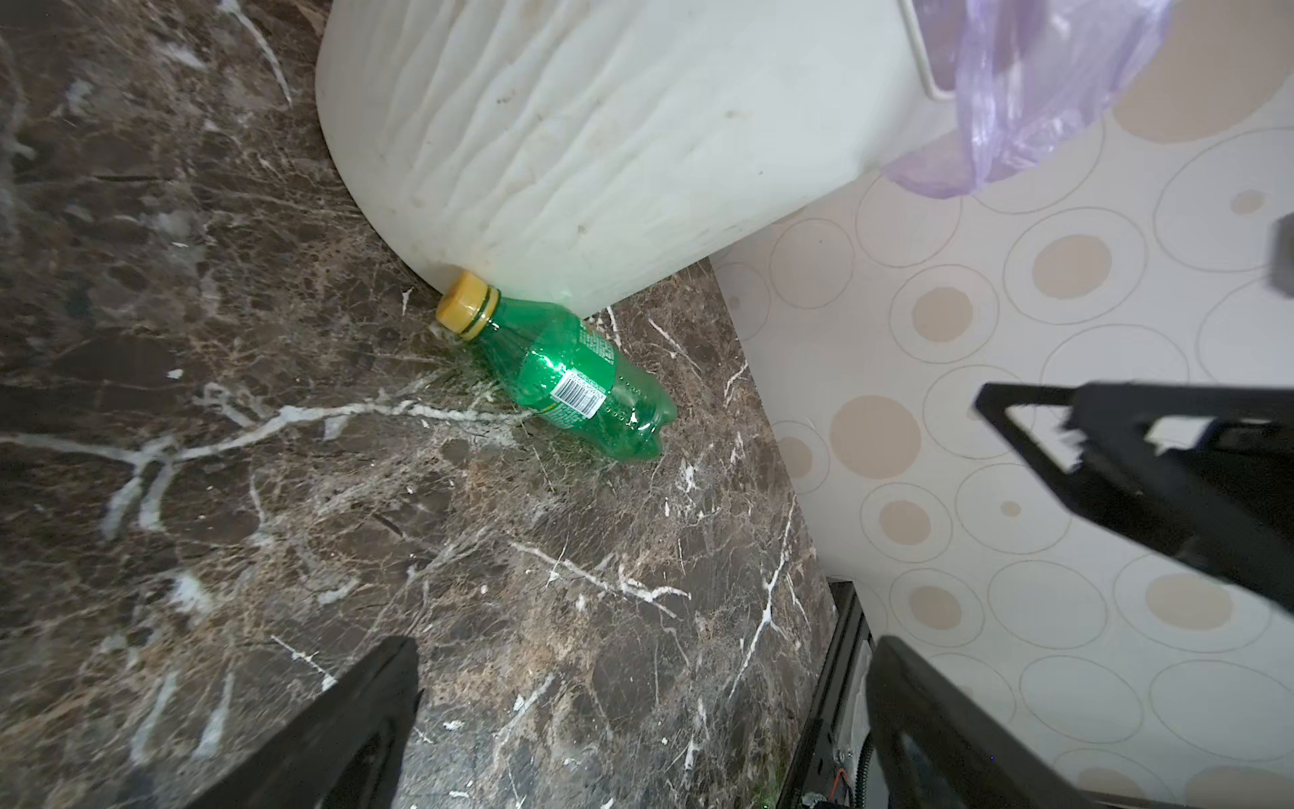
Prompt: Suppose the lens faces north horizontally: is the lilac bag seen at 1040,63 more to the west or east of the image centre?
Response: east

Prompt: If the camera were level and pointing due north, would the lilac bag seen at 1040,63 be toward the west or east?
Response: east

